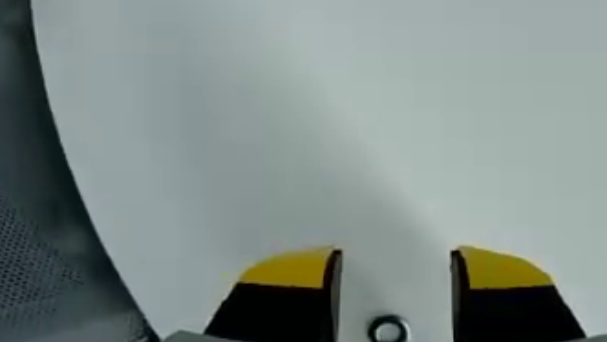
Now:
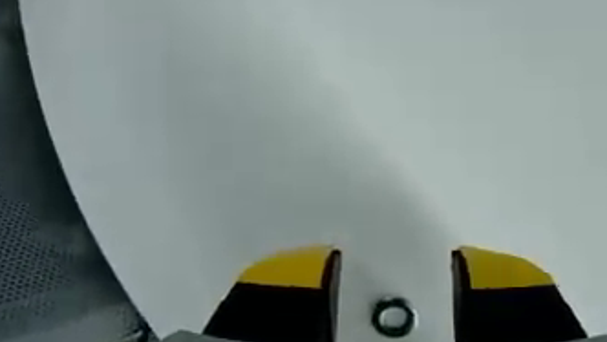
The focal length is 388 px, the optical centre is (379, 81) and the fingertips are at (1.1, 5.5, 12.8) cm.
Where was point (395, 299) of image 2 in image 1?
[389, 316]
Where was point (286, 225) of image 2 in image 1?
[286, 230]
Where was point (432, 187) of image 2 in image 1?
[429, 207]
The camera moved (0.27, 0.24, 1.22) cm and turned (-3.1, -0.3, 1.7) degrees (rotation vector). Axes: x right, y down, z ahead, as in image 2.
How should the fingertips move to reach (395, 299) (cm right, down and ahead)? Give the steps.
In image 1: (389, 316)
Lens distortion: too large to triangulate
Depth: about 15.0 cm
Right of the camera: about 0.7 cm
Down from the camera: about 9.5 cm
Offset = (right, down, depth) - fingertips = (0.7, 9.5, 15.0) - (1.1, 5.5, 12.8) = (-0.4, 4.0, 2.2) cm
Between the fingers? no
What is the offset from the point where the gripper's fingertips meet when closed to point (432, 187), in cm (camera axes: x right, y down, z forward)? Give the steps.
In image 1: (429, 207)
Lens distortion: small
Without the rotation = (429, 207) rotated by (3.1, 0.3, -1.7) degrees = (434, 183)
Disparity in y = 183 - 187 = -4 px, too small to triangulate
Depth: about 16.5 cm
Right of the camera: about 2.3 cm
Down from the camera: about 4.7 cm
Offset = (right, down, depth) - fingertips = (2.3, 4.7, 16.5) - (1.1, 5.5, 12.8) = (1.2, -0.8, 3.7) cm
Between the fingers? no
